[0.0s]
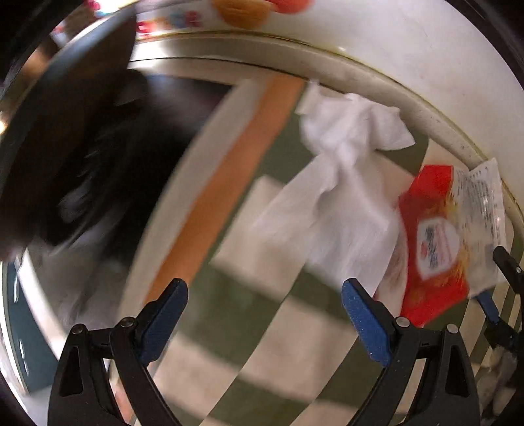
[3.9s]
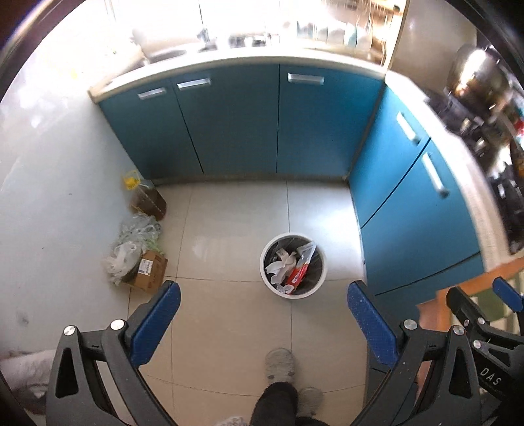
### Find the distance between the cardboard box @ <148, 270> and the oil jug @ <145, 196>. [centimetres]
39

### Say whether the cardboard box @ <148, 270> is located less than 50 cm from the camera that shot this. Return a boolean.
false

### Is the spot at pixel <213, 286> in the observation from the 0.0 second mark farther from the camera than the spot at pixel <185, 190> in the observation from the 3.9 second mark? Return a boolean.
false

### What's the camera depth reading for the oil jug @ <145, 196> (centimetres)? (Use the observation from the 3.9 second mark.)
92

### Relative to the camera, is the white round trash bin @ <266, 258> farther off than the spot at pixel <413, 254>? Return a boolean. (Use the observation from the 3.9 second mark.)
true

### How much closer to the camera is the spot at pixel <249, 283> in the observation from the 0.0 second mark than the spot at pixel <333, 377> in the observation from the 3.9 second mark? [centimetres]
53

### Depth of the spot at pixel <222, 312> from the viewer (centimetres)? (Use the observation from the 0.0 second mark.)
13

